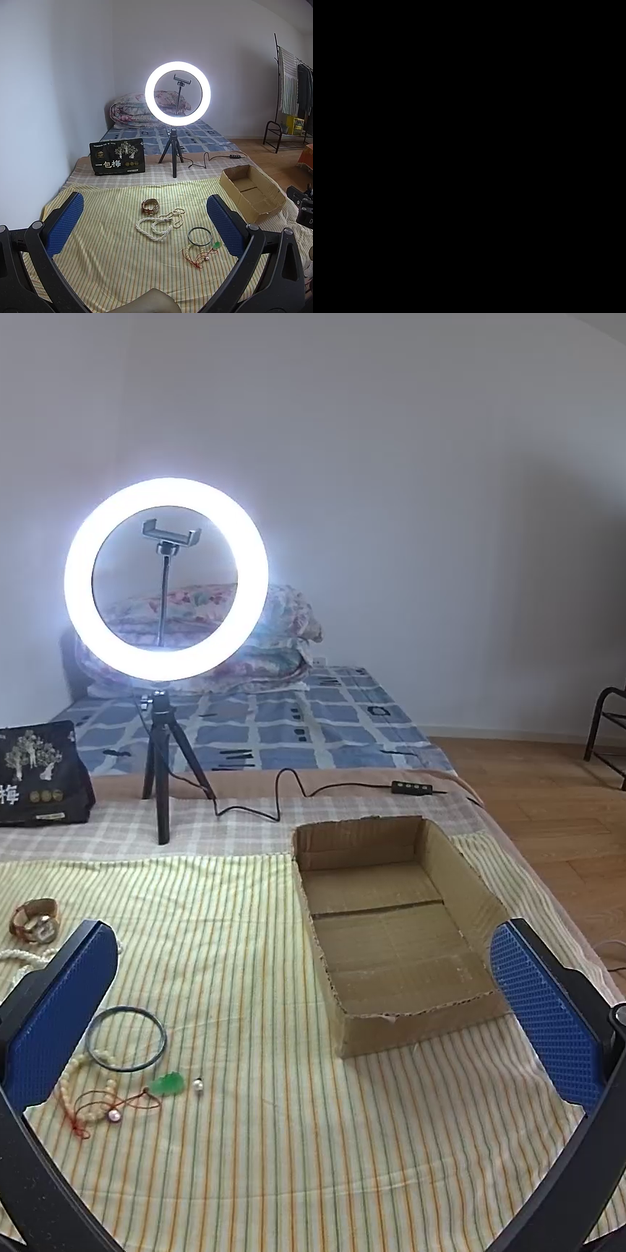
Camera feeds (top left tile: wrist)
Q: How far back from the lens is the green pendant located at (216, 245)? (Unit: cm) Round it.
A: 32 centimetres
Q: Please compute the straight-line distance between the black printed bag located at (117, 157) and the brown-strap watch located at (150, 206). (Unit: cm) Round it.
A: 26 centimetres
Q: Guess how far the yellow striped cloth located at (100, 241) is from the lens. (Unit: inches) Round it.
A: 13 inches
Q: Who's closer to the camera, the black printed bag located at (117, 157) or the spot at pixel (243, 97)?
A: the black printed bag located at (117, 157)
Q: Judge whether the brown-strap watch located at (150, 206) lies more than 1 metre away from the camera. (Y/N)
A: N
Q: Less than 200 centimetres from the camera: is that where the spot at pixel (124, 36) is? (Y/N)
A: Y
